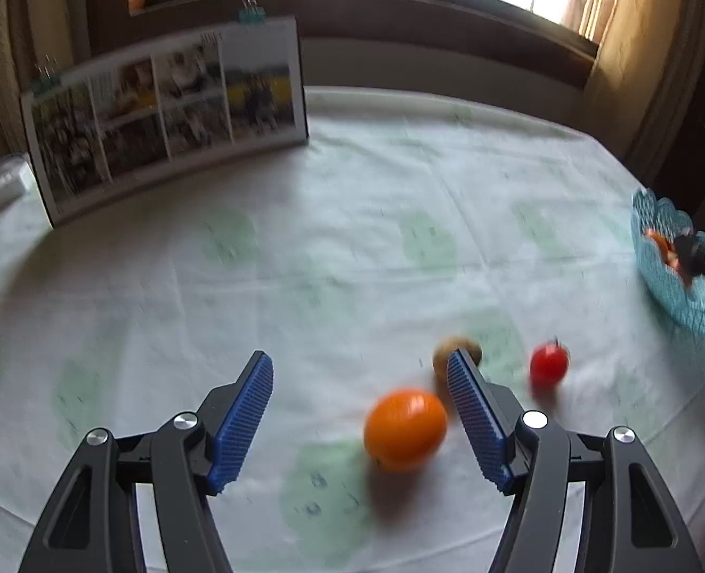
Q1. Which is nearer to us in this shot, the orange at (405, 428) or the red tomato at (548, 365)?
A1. orange

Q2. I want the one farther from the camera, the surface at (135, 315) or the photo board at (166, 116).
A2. photo board at (166, 116)

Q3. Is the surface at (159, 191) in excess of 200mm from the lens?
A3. yes

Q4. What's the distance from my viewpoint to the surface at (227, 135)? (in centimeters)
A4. 28.1

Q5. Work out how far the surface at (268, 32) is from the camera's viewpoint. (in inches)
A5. 9.5

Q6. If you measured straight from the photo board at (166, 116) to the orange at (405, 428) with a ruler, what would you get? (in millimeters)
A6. 313

